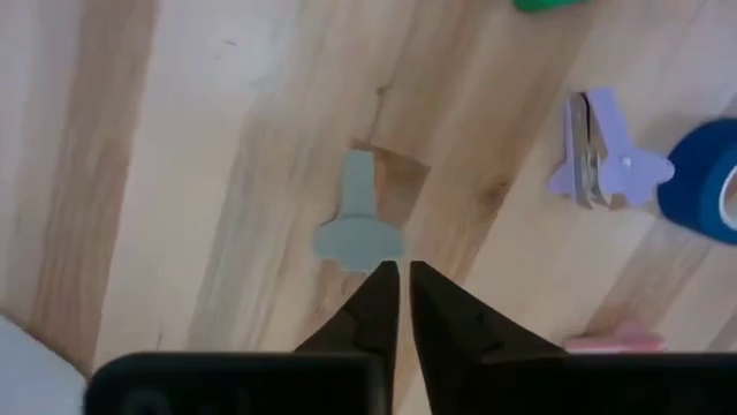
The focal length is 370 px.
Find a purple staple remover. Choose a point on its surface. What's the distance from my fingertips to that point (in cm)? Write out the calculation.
Where the fingertips would meet: at (405, 276), depth ~ 11.0 cm
Purple staple remover: at (607, 167), depth ~ 15.3 cm
Forward = object depth - fingertip depth = 15.3 - 11.0 = 4.3 cm
Right of the fingertips ~ 8.8 cm
Down from the fingertips ~ -3.7 cm
Straight-line distance = sqrt(forward**2 + right**2 + down**2) = sqrt(4.3**2 + 8.8**2 + (-3.7)**2) = 10.5 cm
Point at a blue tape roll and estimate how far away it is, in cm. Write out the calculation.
Pixel: (703, 157)
Edge pixels: (697, 128), (697, 231)
Apparent size = 231 - 128 = 103 px
Actual size ~ 5.1 cm
Distance = focal length * actual size / apparent size = 370 * 5.1 / 103 = 18.3 cm
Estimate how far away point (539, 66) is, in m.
0.17
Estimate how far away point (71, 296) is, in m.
0.18
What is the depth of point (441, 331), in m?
0.07
